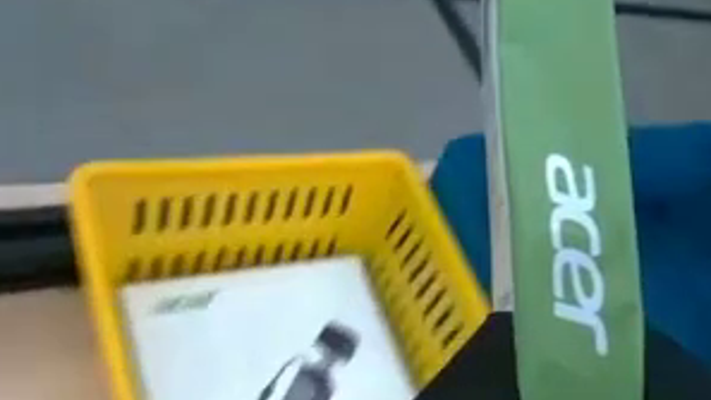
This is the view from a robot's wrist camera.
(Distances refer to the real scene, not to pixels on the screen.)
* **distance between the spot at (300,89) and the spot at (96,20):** 40.7 centimetres.
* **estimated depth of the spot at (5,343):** 26.2 centimetres.
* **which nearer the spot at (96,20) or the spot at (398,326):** The spot at (398,326).
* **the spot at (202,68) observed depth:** 164.3 centimetres.
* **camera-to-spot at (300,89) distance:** 169.5 centimetres.
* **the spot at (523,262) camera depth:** 8.1 centimetres.
